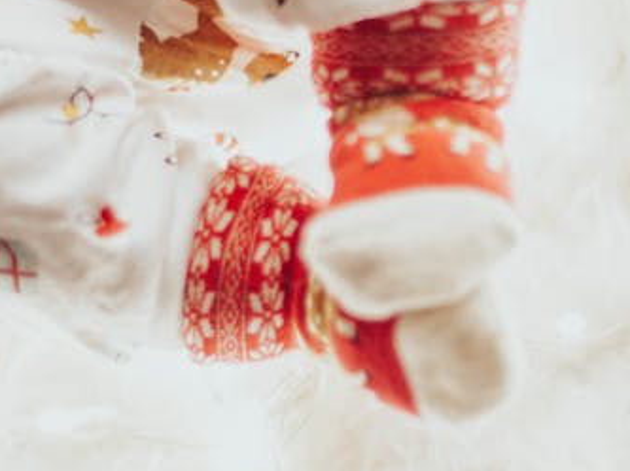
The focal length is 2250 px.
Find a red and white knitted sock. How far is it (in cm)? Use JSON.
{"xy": [419, 152], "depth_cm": 60.3}
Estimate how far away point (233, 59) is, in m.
0.710
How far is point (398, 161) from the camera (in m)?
0.603
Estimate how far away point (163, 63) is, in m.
0.709
